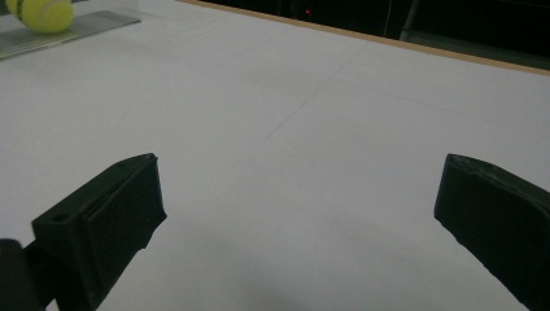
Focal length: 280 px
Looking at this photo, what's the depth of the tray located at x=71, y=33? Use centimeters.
About 37 centimeters
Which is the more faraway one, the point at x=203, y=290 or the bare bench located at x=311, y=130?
The bare bench located at x=311, y=130
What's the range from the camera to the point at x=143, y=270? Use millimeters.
About 136 millimeters
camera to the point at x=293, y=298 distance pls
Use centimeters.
About 13 centimeters
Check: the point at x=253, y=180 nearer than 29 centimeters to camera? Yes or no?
Yes
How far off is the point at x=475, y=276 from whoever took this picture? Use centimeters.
About 14 centimeters
